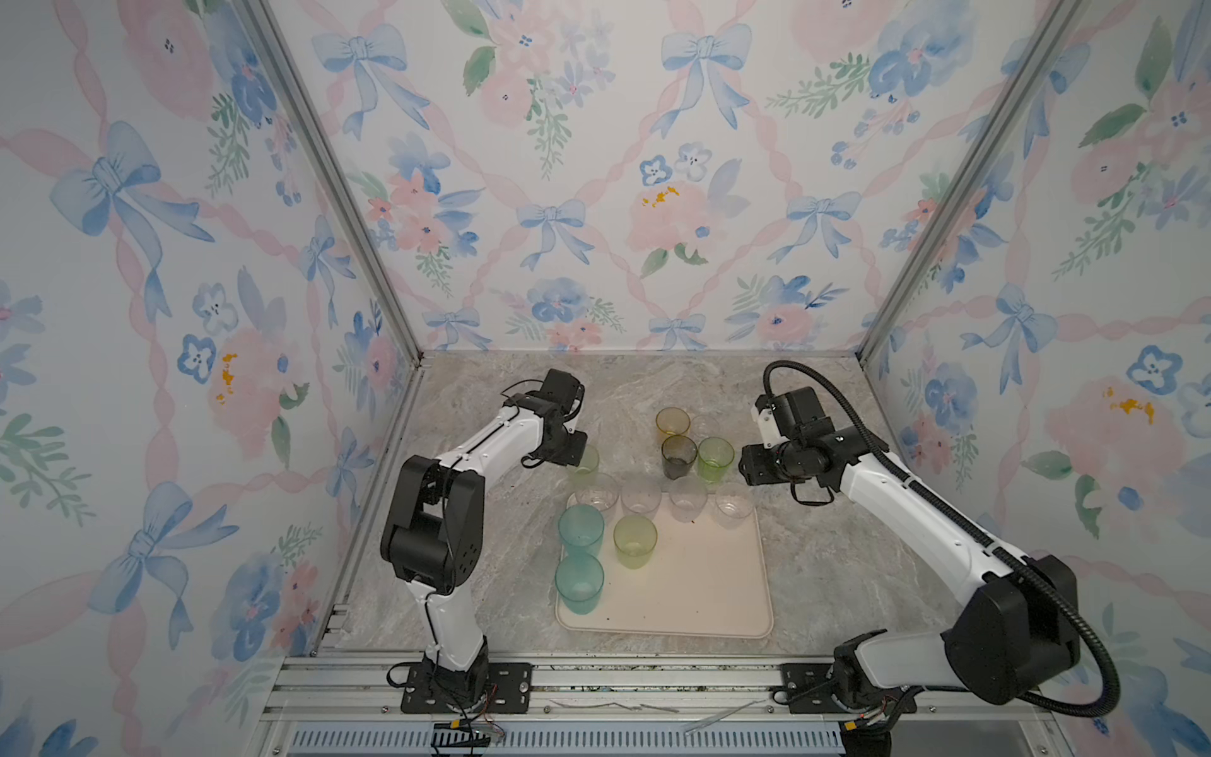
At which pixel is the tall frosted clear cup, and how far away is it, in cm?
(641, 493), 93.6 cm
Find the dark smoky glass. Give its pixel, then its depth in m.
(679, 451), 1.008 m
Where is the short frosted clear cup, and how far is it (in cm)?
(688, 498), 97.1 cm
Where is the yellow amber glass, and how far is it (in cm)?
(672, 421), 102.5 cm
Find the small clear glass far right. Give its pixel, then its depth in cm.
(733, 502), 94.7 cm
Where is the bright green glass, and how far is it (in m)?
(712, 455), 1.044 m
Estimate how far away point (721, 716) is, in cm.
73.5
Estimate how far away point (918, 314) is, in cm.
108.2
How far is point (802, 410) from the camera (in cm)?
66.1
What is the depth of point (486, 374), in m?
1.207
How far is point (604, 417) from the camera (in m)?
1.117
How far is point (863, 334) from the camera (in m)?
1.255
